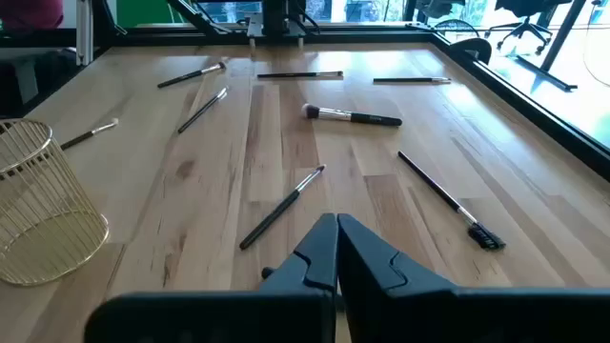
How far the fingers are from the makeup brush located at 312,112, in centimetres?
Answer: 34.5
